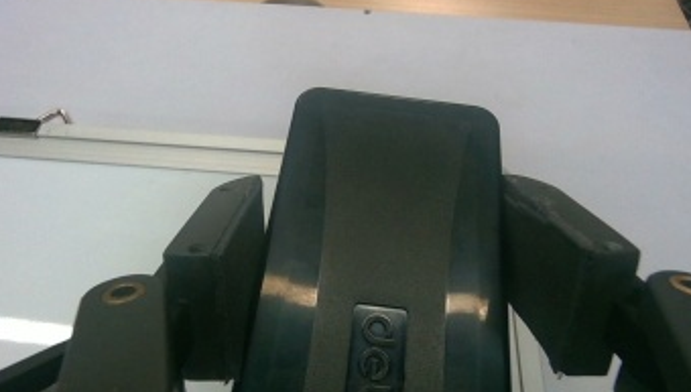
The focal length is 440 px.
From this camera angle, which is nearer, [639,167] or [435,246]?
[435,246]

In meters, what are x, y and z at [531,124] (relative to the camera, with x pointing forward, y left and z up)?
(0.204, -0.086, 0.033)

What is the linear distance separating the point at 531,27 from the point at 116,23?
0.226 metres

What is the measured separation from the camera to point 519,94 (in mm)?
215

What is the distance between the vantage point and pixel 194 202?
0.552ft

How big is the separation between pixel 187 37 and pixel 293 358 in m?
0.212

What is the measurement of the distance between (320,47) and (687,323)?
0.208m

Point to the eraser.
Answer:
[381,265]

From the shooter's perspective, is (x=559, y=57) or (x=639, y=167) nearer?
(x=639, y=167)

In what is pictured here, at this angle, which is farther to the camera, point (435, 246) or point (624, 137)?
point (624, 137)

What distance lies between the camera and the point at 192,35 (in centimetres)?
23.7

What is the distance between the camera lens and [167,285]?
69mm

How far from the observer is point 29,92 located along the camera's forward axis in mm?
212

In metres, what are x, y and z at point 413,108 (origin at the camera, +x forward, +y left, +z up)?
(0.096, -0.015, 0.019)

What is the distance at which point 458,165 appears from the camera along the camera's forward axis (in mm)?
90

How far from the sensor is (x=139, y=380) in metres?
0.051

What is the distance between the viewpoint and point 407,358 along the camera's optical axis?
0.071 meters

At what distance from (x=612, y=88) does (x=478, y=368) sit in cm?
20.2
